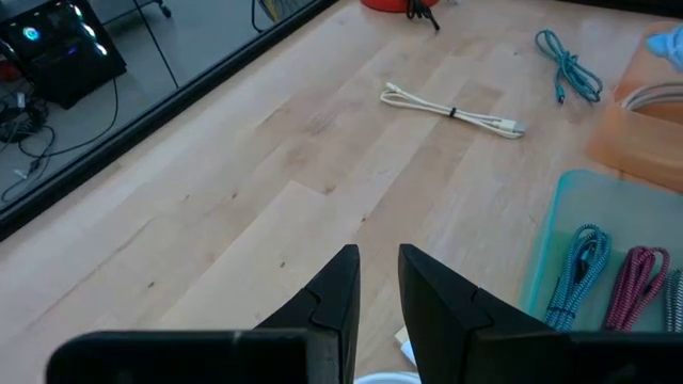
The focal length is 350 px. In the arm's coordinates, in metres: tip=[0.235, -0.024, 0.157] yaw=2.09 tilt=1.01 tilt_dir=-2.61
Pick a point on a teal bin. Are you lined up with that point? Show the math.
Teal bin: pixel (636, 212)
Where the gripper would land if lowered straight down: (367, 372)
Gap right in the image ≈ 0.252 m
Gap up in the image ≈ 0.127 m
Image right, in the arm's axes = (cos(yaw), sin(yaw)) = (cos(2.09), sin(2.09)) = (-0.496, 0.868)
Image up, in the arm's axes = (-sin(yaw), cos(yaw)) = (-0.868, -0.496)
Move = gap right × image right + gap up × image up = 0.252 × (-0.496, 0.868) + 0.127 × (-0.868, -0.496) = (-0.235, 0.156) m
Goal = tip + move = (0.235, -0.024) + (-0.235, 0.156) = (0.000, 0.132) m
Length of the move = √((-0.235)² + 0.156²) = 0.282 m
Lined up (within 0.02 m)? 0.282 ≥ 0.02, so no
